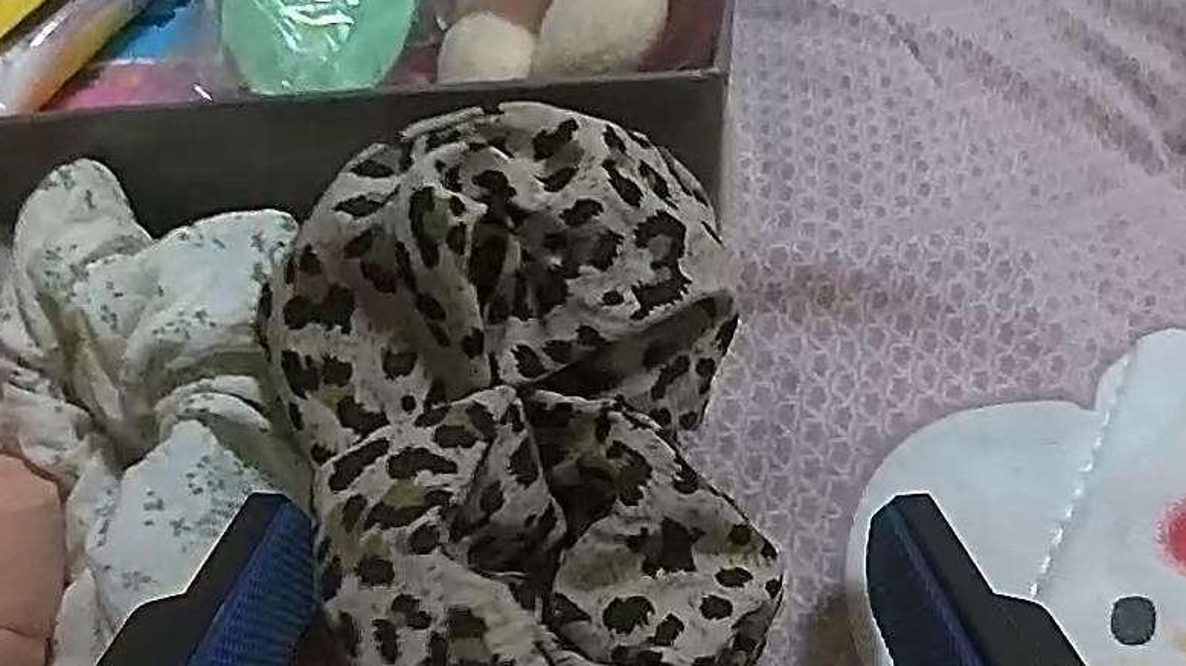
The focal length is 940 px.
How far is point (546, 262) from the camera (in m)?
0.12
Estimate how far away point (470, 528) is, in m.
0.11
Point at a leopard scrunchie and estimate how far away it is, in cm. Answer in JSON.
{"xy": [500, 311], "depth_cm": 12.0}
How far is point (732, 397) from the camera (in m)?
0.15
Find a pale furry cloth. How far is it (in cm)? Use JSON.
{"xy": [119, 346], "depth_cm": 12.9}
